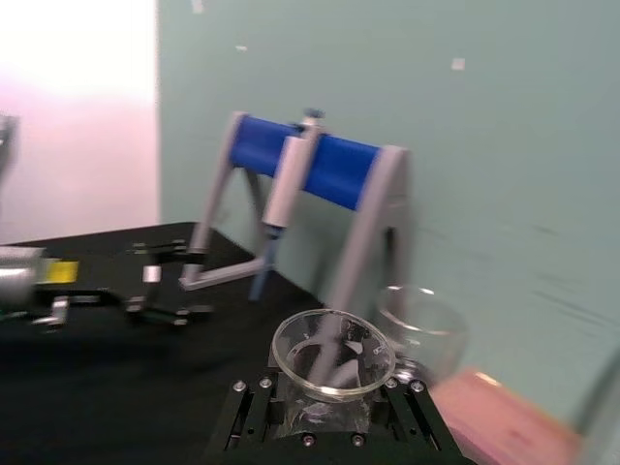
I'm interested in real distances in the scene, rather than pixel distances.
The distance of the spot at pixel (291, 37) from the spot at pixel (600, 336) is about 54.4 cm.
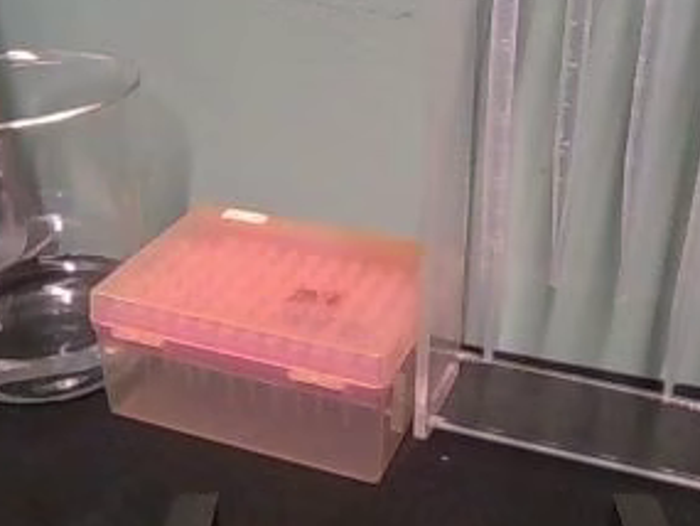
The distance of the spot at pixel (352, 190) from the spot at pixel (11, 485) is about 17.2 cm.
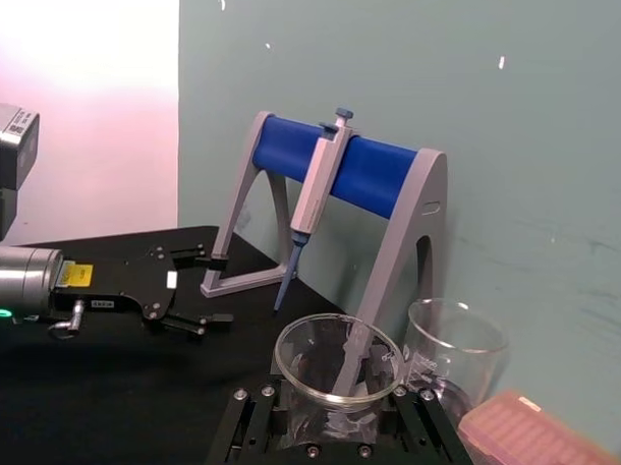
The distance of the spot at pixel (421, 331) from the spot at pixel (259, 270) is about 39.3 cm.
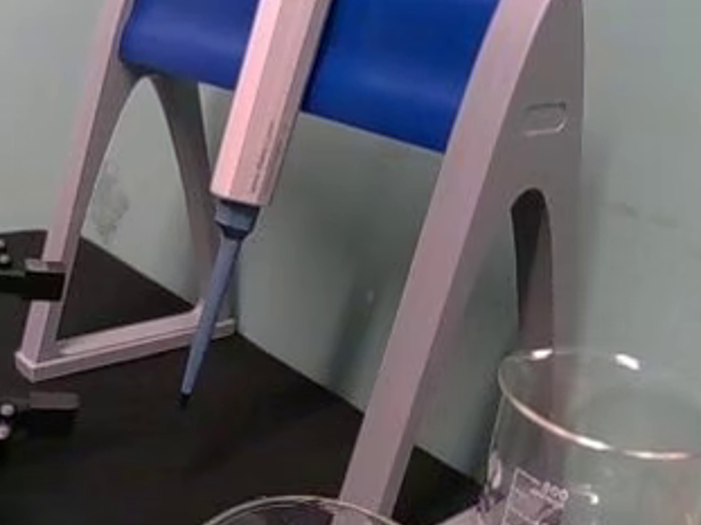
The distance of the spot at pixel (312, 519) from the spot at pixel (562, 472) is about 20.3 cm.
